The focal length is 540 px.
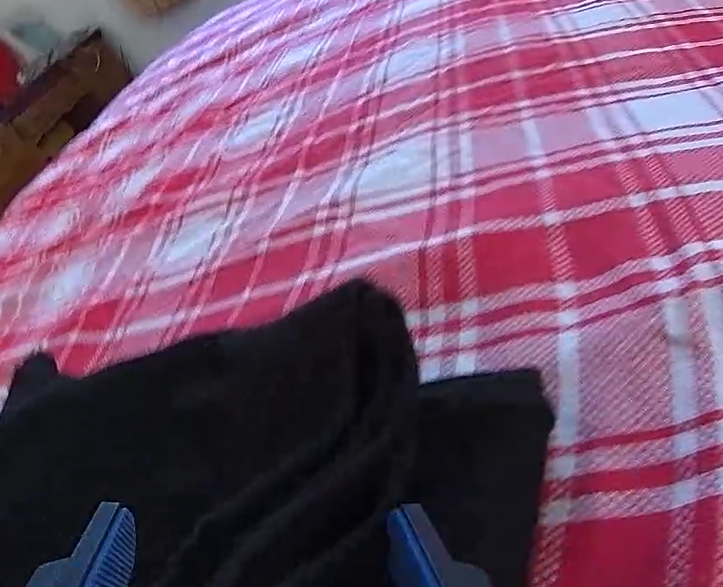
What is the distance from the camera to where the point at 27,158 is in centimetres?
186.4

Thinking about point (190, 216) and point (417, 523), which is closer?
point (417, 523)

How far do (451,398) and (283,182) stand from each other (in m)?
0.254

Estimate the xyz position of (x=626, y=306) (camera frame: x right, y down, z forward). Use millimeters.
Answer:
(91, 2, 170)

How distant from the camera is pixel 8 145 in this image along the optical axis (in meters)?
1.784

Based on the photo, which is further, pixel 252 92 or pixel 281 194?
pixel 252 92

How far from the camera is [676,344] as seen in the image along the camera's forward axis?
14.8 centimetres

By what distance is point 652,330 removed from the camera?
6.15 inches

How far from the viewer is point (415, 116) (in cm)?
35.9

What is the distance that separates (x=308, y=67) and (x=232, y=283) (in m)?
0.350

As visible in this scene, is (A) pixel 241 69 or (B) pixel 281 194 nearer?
(B) pixel 281 194

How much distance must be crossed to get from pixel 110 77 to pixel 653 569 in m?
2.814

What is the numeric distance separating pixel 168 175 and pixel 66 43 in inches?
94.55

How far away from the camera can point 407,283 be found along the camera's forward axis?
0.774 ft

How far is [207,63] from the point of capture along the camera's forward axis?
879mm

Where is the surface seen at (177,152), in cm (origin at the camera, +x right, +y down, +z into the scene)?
(-19.5, -16.0, 56.1)

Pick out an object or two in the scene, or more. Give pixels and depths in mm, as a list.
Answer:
- red plaid bedspread (649, 161): 221 mm

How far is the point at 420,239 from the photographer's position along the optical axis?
256 millimetres
